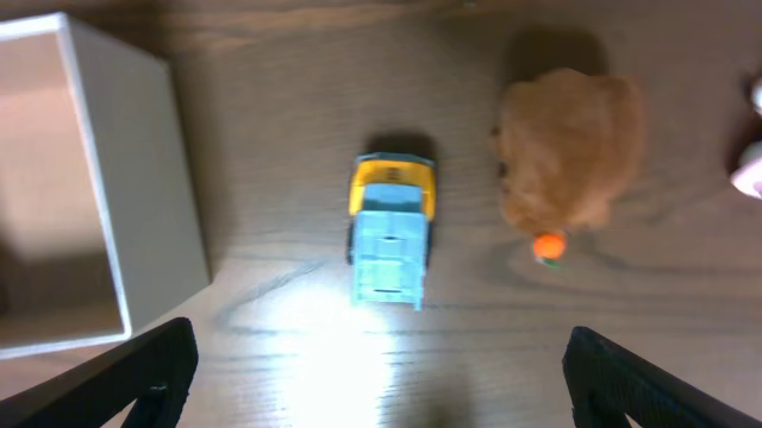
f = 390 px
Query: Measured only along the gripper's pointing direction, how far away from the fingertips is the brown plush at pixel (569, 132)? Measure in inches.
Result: Around 5.9 in.
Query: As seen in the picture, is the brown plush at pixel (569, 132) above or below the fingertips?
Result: Above.
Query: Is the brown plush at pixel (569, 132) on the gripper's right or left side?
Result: Right.
